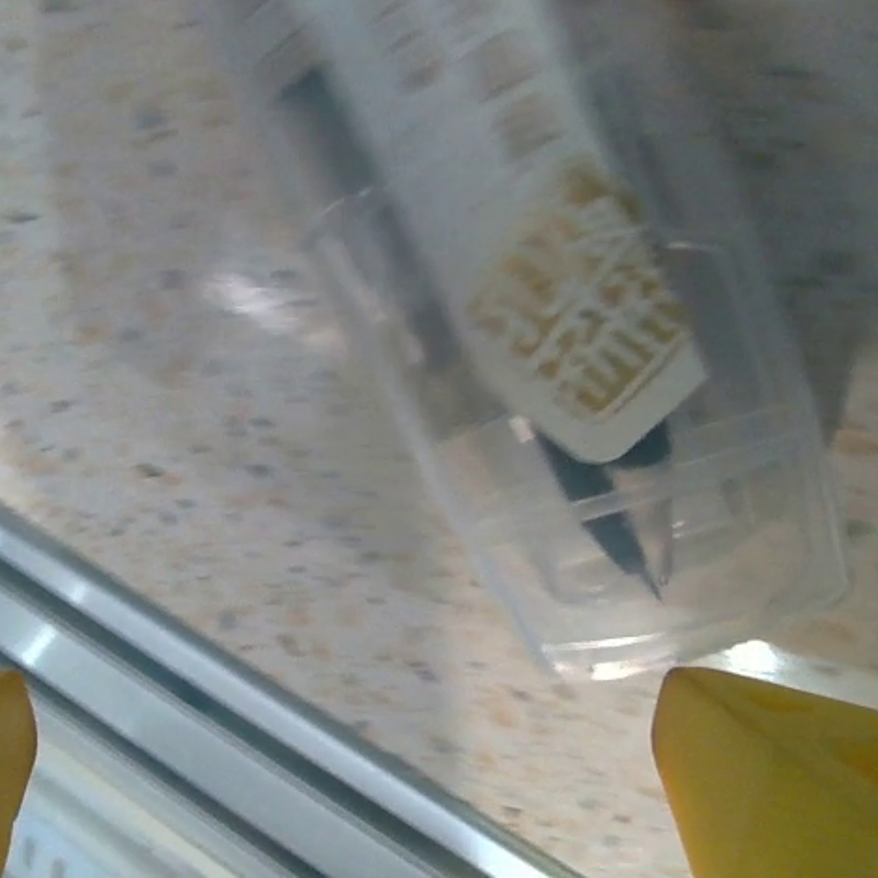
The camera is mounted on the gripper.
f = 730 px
The Euclidean distance from the gripper fingertips to the gold-printed label at pixel [553, 337] is 0.05 m.
The Euclidean distance from the gripper fingertips to the silver metal rail at pixel [10, 596] is 0.11 m.
